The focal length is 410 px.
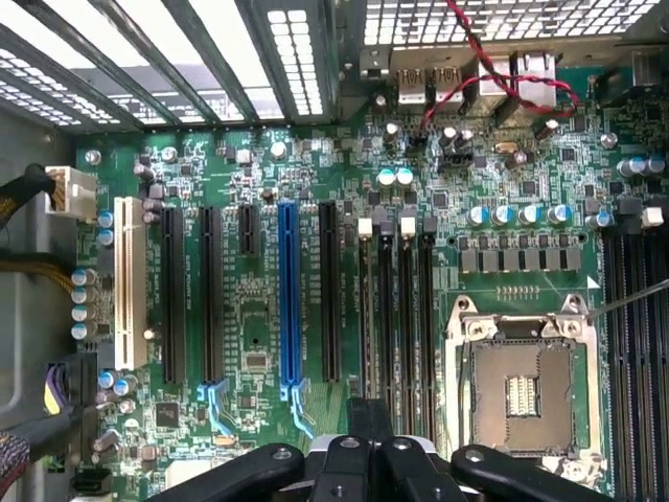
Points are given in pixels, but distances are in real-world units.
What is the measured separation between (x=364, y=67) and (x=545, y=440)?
0.668 feet

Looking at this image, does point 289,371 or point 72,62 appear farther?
point 289,371

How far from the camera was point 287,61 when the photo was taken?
15.2cm

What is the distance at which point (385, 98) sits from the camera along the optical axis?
0.703 feet

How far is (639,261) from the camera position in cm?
20.5

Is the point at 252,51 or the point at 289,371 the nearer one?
the point at 252,51

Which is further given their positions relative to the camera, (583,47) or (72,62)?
(583,47)

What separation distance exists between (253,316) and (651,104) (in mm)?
235

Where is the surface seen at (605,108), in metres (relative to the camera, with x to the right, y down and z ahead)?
(0.142, -0.077, 0.212)

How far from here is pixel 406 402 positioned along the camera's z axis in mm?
209

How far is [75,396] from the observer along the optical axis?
0.200 metres

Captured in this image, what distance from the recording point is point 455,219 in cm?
21.3

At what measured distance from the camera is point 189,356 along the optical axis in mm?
214

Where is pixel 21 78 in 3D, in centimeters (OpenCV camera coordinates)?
(-12.3, -6.9, 16.0)

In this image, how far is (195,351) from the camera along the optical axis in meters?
0.215

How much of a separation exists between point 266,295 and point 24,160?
133 mm

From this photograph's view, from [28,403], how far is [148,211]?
107mm

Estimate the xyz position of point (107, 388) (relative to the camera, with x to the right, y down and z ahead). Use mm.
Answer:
(-117, 69, 211)

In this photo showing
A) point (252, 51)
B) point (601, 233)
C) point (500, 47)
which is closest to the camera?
point (252, 51)

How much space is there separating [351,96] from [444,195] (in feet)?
0.234

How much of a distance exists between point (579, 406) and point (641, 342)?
4.4 centimetres

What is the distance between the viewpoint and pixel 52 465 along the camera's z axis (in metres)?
0.187

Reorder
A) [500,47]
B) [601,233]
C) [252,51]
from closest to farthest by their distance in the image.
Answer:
[252,51] < [500,47] < [601,233]
